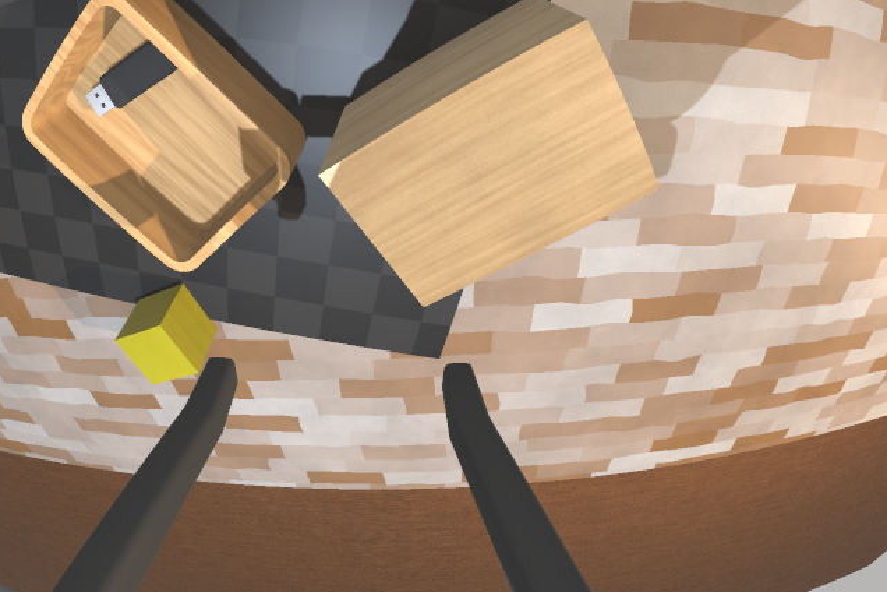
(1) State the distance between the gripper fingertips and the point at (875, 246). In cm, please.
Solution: Approximately 32.2 cm.
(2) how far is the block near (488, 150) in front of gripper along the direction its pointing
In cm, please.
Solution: Something like 1.3 cm.
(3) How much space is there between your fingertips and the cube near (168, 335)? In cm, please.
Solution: Around 11.4 cm, I'd say.
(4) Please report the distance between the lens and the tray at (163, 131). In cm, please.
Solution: It's roughly 20.4 cm from the lens.
